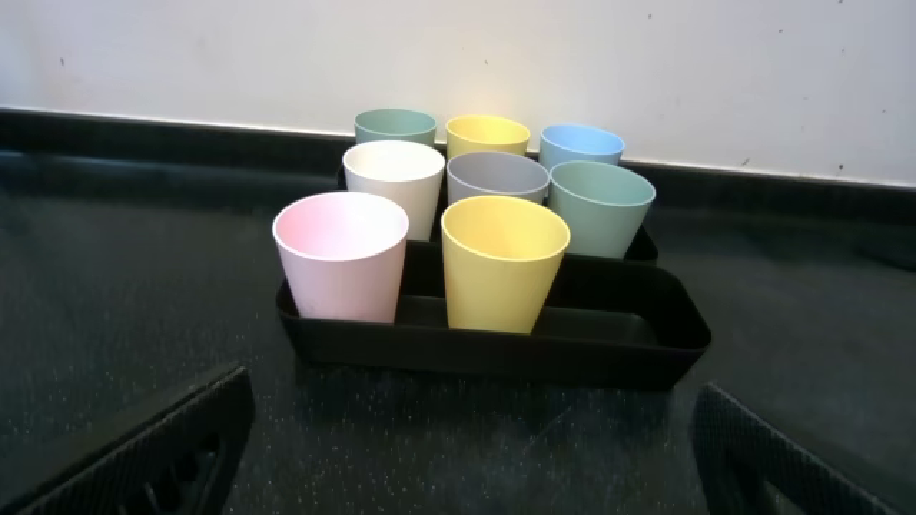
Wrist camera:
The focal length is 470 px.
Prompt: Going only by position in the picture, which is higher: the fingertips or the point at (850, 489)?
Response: The fingertips are higher in the picture.

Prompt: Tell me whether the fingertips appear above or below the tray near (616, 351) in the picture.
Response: The fingertips appear below the tray near (616, 351) in the picture.

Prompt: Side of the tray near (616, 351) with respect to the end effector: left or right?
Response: To center on the tray near (616, 351), the arm must translate right.

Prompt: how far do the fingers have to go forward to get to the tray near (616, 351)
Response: Along the gripper's pointing direction, the tray near (616, 351) lies ahead of the fingertips by 6.1 in.

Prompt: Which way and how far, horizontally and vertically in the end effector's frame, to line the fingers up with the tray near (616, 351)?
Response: Aligning the claw with the tray near (616, 351) in the end effector's frame takes 3.5 in right and 3.8 in down.

